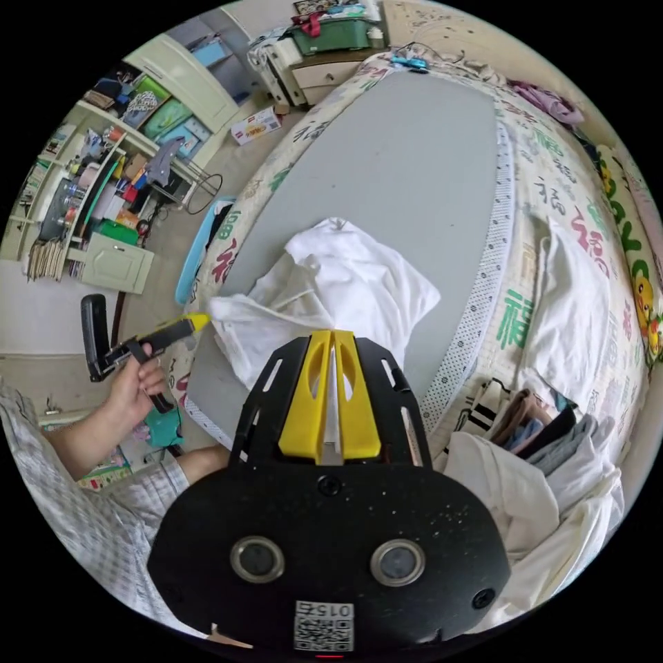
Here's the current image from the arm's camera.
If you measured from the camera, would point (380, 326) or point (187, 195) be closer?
point (380, 326)

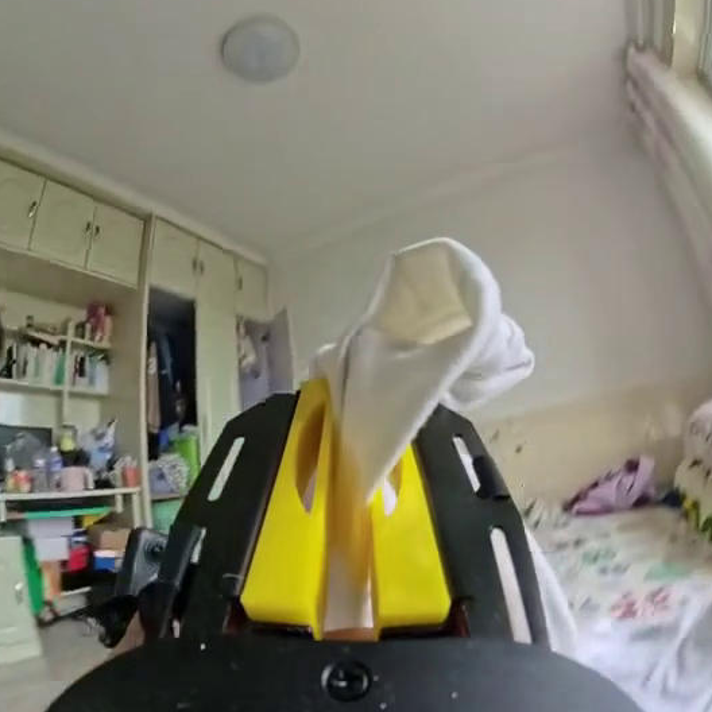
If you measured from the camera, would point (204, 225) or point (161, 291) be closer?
point (161, 291)

